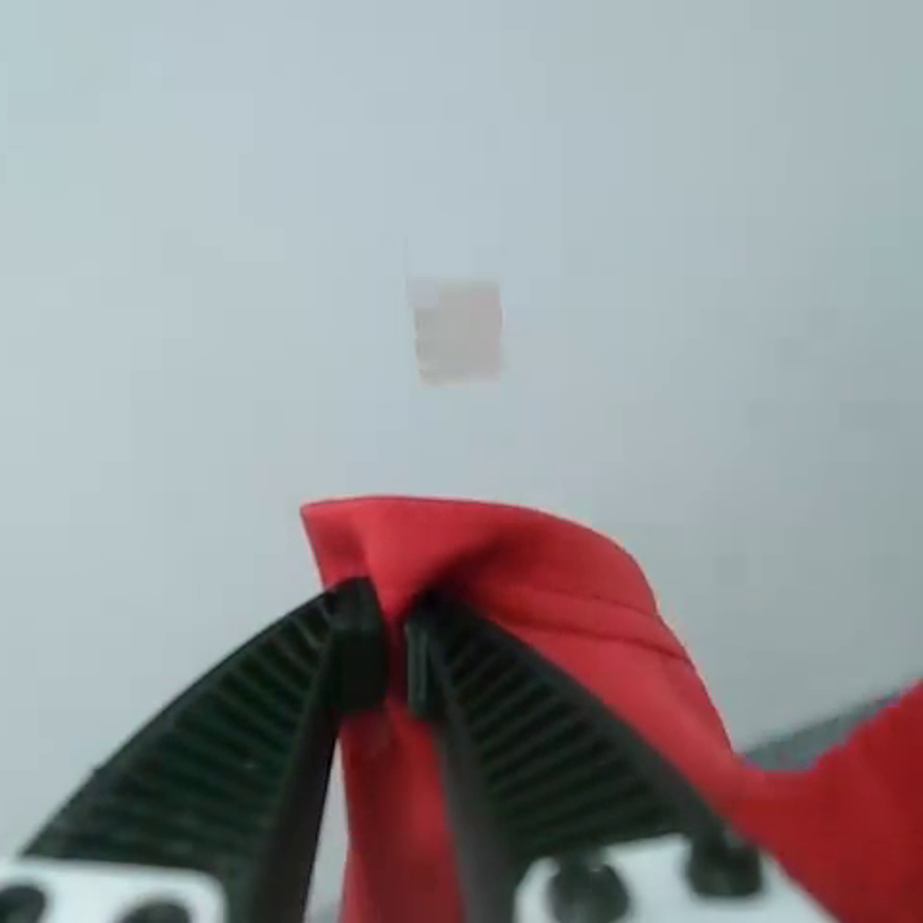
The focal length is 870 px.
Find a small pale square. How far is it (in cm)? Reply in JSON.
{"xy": [454, 327], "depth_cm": 58.3}
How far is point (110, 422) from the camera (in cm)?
52.6
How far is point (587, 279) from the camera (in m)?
0.597
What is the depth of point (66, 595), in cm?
53.8
